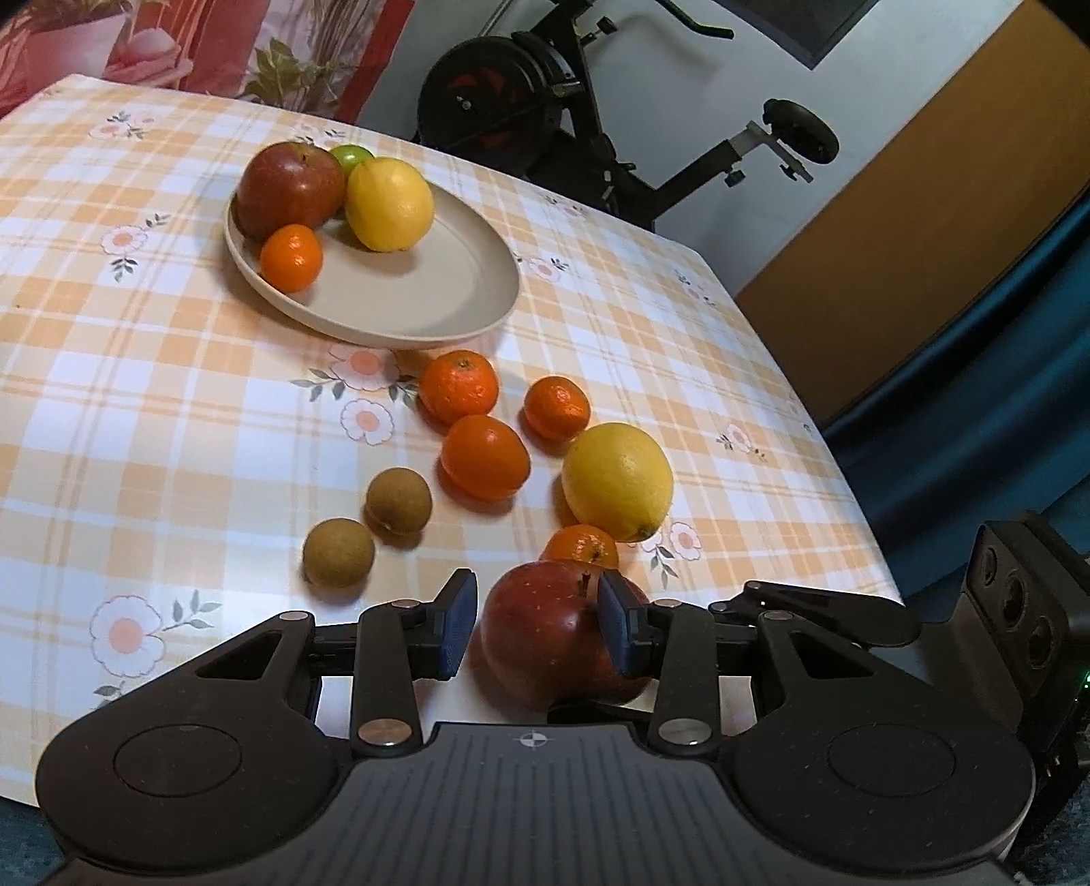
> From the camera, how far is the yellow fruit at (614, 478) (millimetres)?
235 millimetres or so.
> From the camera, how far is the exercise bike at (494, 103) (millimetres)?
1144 millimetres or so.
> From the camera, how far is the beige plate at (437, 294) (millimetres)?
308 millimetres or so.
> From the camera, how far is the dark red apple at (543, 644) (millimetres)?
151 millimetres or so.
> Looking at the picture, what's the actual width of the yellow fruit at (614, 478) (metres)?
My estimate is 0.056 metres.
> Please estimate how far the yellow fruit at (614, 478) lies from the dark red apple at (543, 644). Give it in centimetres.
Around 10.4 centimetres, point to point.
